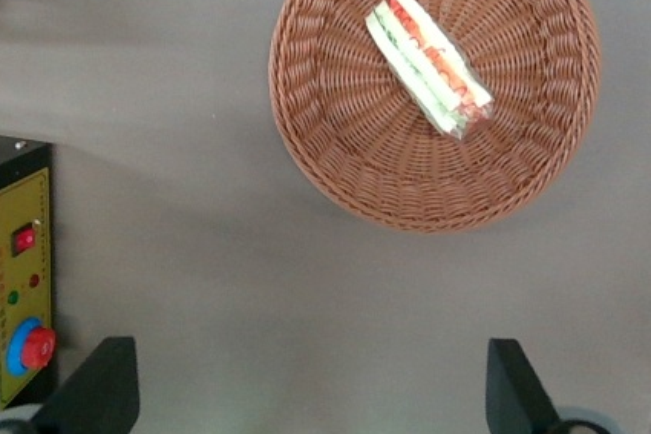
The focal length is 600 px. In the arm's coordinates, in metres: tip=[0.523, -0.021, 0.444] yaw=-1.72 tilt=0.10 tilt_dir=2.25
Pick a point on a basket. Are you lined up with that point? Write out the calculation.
Basket: at (327, 134)
Spot straight below the gripper: (374, 106)
Offset right in the picture ≈ -0.046 m
Offset up in the picture ≈ -0.025 m
Picture right, in the arm's axes = (cos(yaw), sin(yaw)) = (cos(-1.72), sin(-1.72)) = (-0.149, -0.989)
Picture up, in the arm's axes = (-sin(yaw), cos(yaw)) = (0.989, -0.149)
Move = offset right × picture right + offset up × picture up = -0.046 × (-0.149, -0.989) + (-0.025) × (0.989, -0.149) = (-0.018, 0.049) m
New position = tip + move = (0.523, -0.021) + (-0.018, 0.049) = (0.505, 0.028) m
Length of the move = √((-0.018)² + 0.049²) = 0.052 m
Lined up (within 0.02 m)? 0.052 ≥ 0.02, so no
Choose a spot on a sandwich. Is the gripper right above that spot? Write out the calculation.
Sandwich: at (429, 63)
Spot straight below the gripper: (374, 106)
Offset right in the picture ≈ 0.049 m
Offset up in the picture ≈ 0.049 m
Picture right, in the arm's axes = (cos(yaw), sin(yaw)) = (cos(-1.72), sin(-1.72)) = (-0.149, -0.989)
Picture up, in the arm's axes = (-sin(yaw), cos(yaw)) = (0.989, -0.149)
Move = offset right × picture right + offset up × picture up = 0.049 × (-0.149, -0.989) + 0.049 × (0.989, -0.149) = (0.041, -0.056) m
New position = tip + move = (0.523, -0.021) + (0.041, -0.056) = (0.564, -0.077) m
Length of the move = √(0.041² + (-0.056)²) = 0.069 m
Lined up (within 0.02 m)? 0.069 ≥ 0.02, so no
